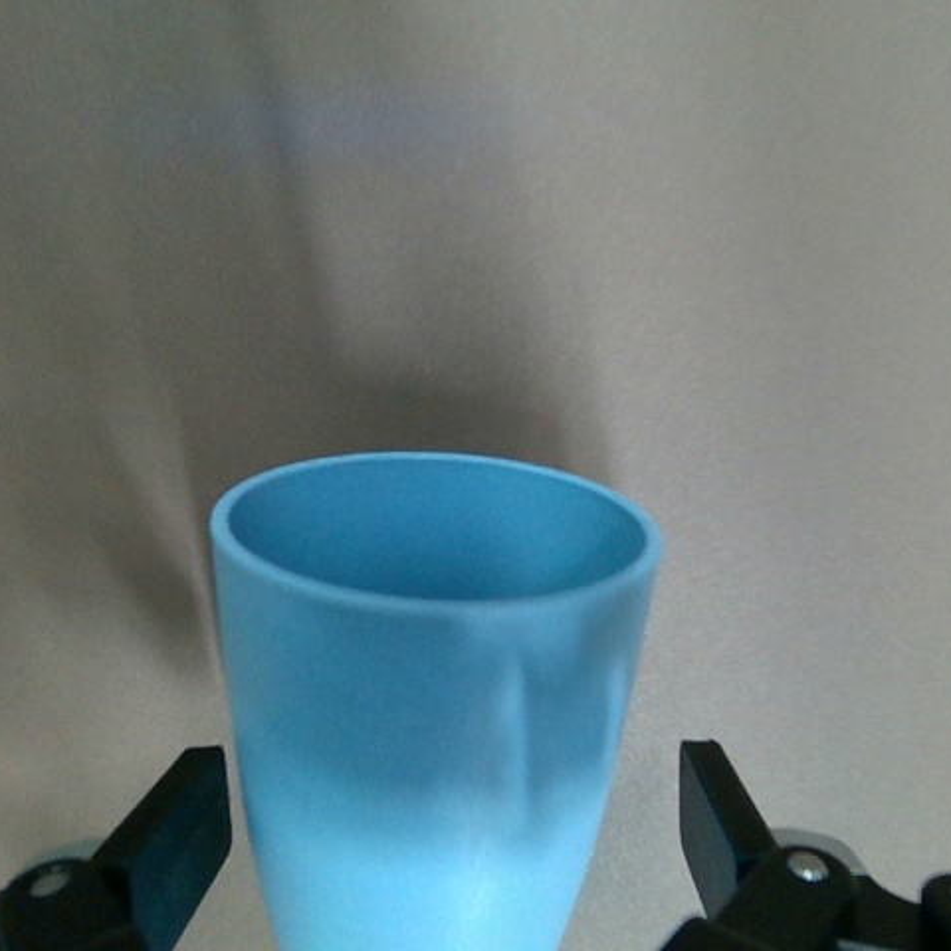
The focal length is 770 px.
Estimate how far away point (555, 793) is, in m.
0.126
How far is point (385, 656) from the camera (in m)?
0.108
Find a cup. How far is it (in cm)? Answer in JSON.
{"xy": [430, 656], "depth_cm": 10.8}
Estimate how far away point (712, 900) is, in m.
0.125
